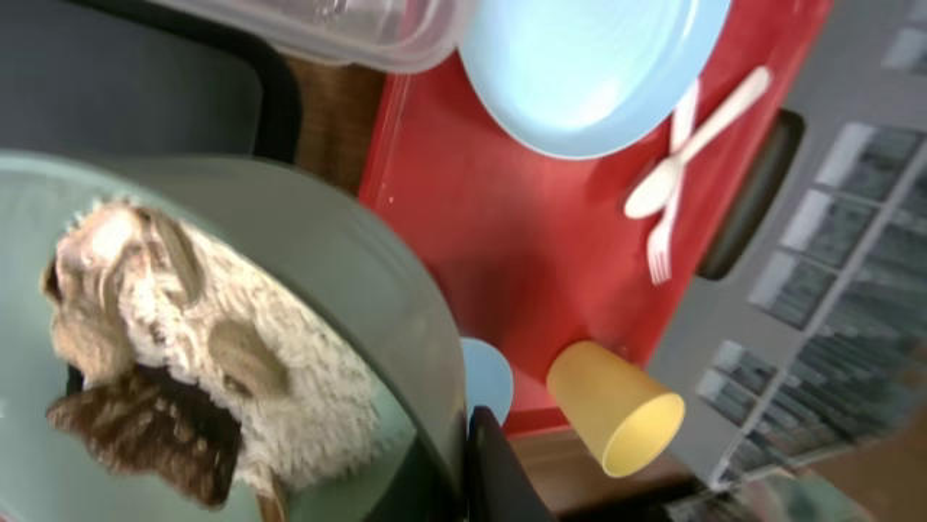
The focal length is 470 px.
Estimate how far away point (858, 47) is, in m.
0.335
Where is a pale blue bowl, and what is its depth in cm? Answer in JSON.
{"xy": [584, 67], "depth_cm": 26.9}
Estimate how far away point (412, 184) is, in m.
0.254
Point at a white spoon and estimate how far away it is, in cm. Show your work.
Position in the image: (648, 197)
Edges: (630, 216), (770, 76)
Span in pixels = √((770 − 630)² + (216 − 76)²) = 198 px
Real span ≈ 14.2 cm
Depth = focal length × real span / span in pixels = 470 × 14.2 / 198 = 33.7 cm
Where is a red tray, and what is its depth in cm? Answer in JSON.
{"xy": [513, 225], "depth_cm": 29.9}
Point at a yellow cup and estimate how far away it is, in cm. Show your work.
Position in the image: (623, 412)
Edges: (549, 372), (664, 448)
Span in pixels = √((664 − 549)² + (448 − 372)²) = 138 px
Real span ≈ 10.1 cm
Depth = focal length × real span / span in pixels = 470 × 10.1 / 138 = 34.4 cm
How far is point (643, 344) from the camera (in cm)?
42.6
